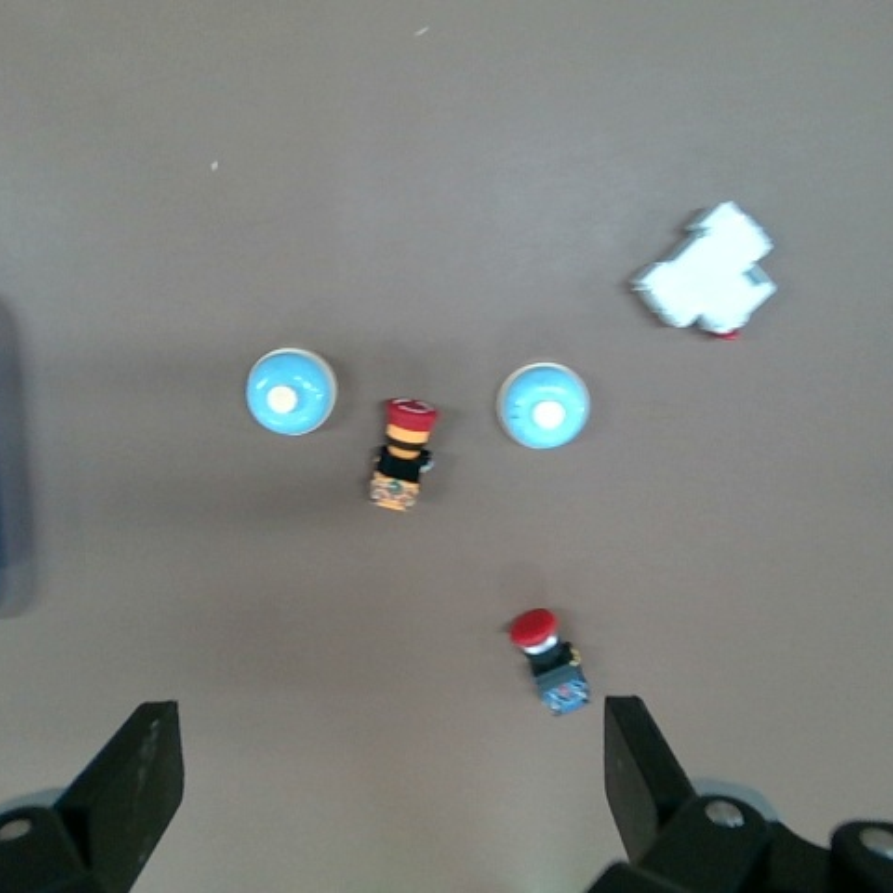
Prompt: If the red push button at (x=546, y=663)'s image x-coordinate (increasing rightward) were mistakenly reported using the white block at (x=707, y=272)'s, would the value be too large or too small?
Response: too large

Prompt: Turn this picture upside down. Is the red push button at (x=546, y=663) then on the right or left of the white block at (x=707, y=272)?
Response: right

